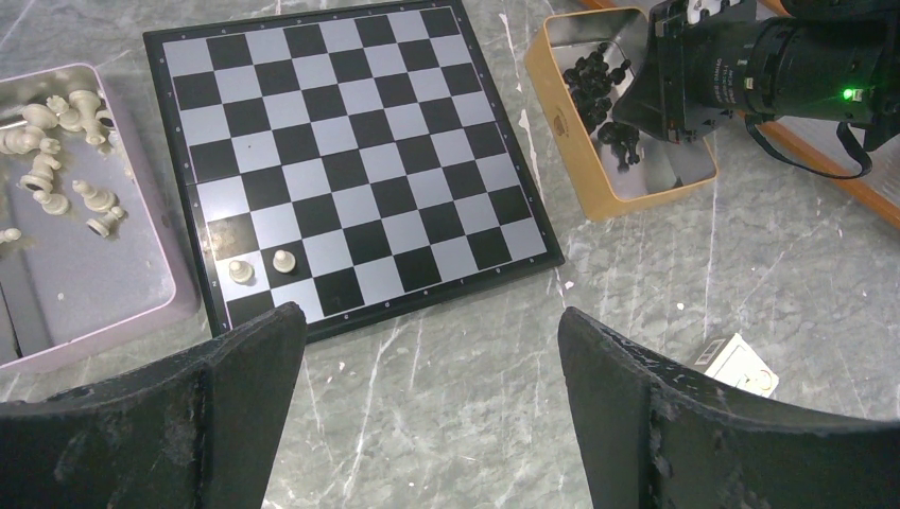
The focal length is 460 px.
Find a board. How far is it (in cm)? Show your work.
Pixel: (348, 159)
Endpoints: (183, 198), (508, 122)
Span in pixels = √((508 − 183)² + (198 − 122)²) = 334 px
True span ≈ 27.8 cm
Depth = focal length × true span / span in pixels = 460 × 27.8 / 334 = 38.3 cm
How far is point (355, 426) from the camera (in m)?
0.343
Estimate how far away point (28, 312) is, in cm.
31.6
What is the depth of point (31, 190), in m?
0.336
